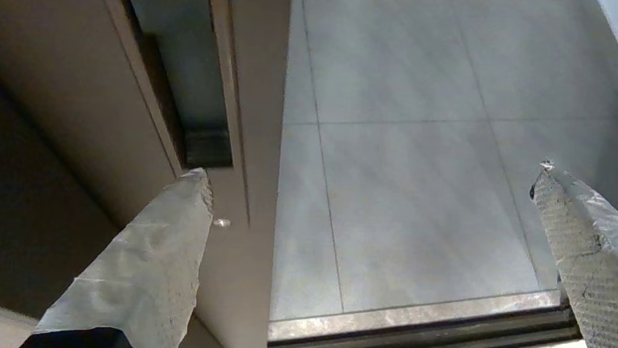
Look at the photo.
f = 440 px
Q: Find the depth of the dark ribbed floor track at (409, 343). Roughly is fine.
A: I'd say 111cm.
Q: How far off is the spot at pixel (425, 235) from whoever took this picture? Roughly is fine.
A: Maybe 128cm.
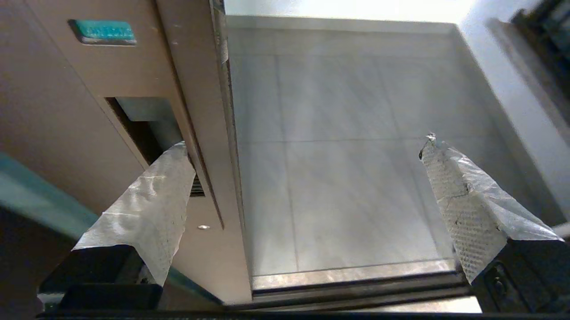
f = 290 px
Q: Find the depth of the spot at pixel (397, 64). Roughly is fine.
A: I'd say 172cm.
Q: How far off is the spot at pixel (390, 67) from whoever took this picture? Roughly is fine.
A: Maybe 170cm.
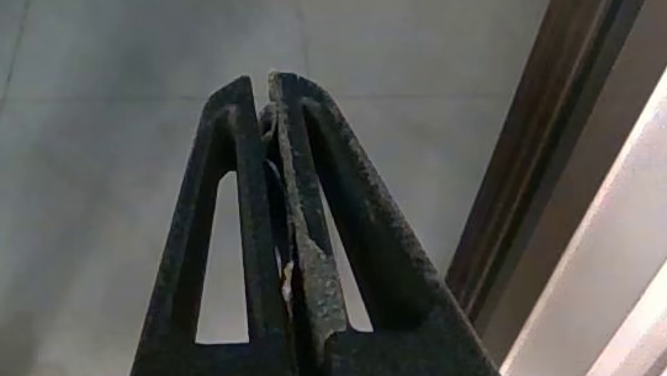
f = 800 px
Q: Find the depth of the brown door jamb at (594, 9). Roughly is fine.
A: I'd say 57cm.
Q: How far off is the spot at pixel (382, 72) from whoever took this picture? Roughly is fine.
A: Maybe 160cm.
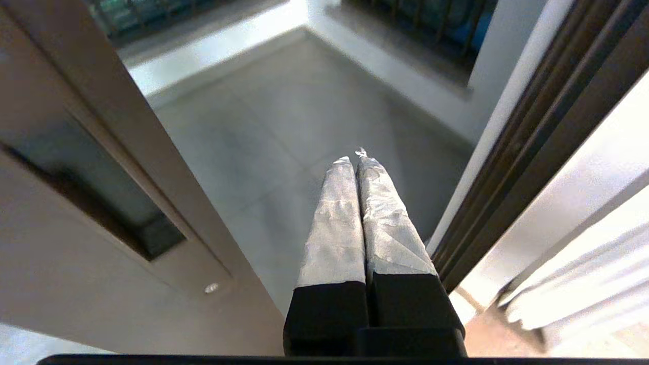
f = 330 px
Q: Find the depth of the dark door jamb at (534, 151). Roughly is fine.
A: I'd say 58cm.
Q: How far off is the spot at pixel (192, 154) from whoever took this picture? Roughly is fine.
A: Maybe 155cm.
